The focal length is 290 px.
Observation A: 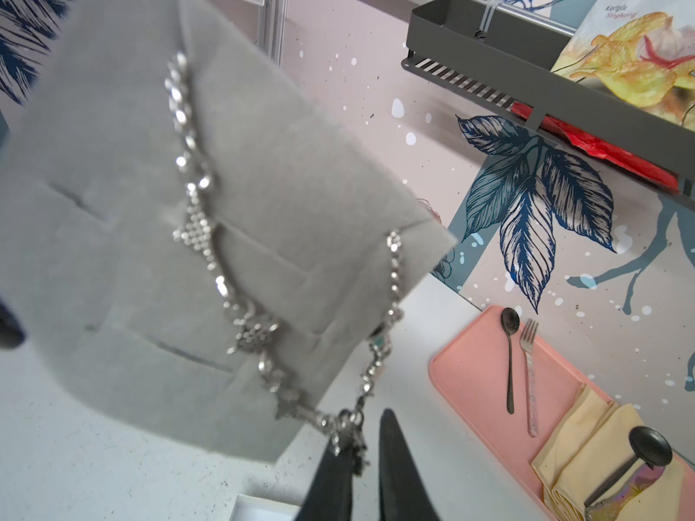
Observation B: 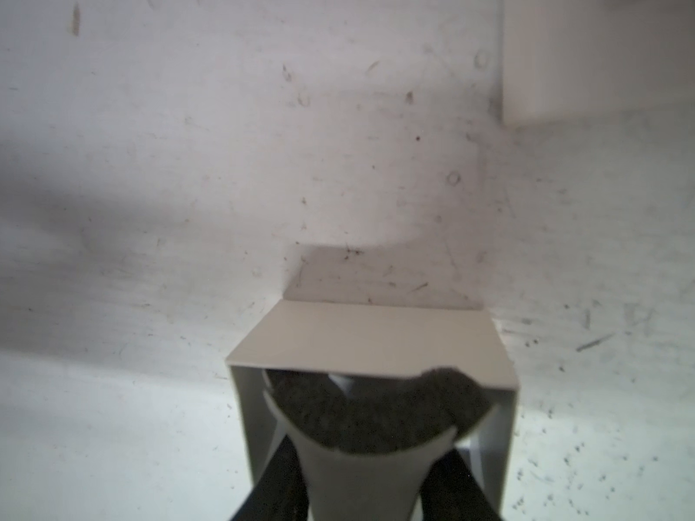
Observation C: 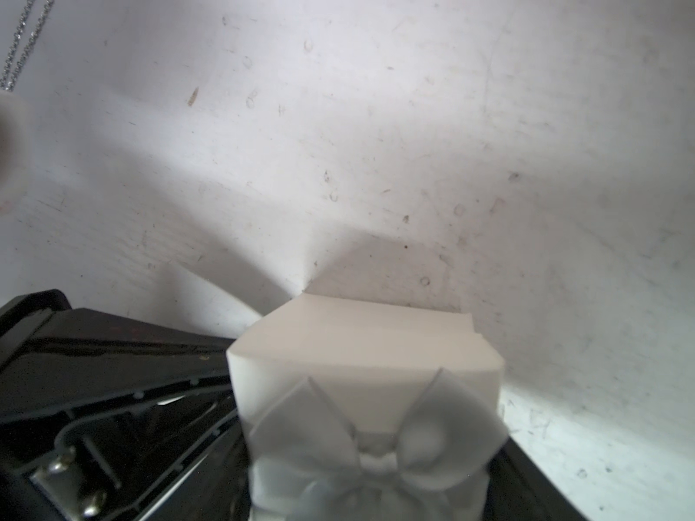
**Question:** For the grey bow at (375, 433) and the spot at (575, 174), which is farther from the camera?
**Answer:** spot at (575, 174)

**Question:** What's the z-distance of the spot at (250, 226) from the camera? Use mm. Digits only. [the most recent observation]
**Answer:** 132

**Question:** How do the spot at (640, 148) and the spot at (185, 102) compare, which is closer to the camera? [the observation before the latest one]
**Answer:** spot at (640, 148)

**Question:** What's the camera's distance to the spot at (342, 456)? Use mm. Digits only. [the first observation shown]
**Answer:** 75

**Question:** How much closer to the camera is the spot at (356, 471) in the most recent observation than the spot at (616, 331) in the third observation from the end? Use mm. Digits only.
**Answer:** 407

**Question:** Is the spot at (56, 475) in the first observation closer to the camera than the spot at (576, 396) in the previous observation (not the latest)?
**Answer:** no

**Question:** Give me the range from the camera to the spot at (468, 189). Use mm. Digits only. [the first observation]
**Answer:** 555

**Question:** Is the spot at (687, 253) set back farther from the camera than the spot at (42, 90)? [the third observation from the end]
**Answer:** yes

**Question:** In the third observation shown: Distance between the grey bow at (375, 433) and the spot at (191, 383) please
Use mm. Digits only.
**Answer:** 69

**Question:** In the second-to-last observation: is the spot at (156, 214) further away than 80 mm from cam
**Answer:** yes

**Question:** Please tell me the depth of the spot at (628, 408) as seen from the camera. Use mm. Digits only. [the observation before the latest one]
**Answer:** 93

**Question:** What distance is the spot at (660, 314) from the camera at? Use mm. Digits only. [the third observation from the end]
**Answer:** 435

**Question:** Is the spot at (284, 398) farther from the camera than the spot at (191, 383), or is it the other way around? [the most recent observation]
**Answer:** spot at (191, 383)

